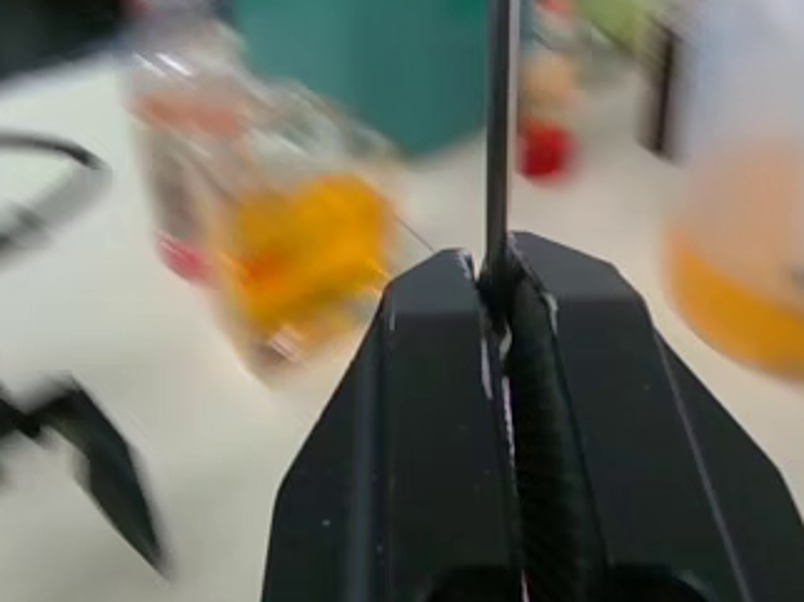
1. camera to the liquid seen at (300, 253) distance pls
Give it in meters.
0.481 meters
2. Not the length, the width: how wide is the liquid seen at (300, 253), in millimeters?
89 millimeters
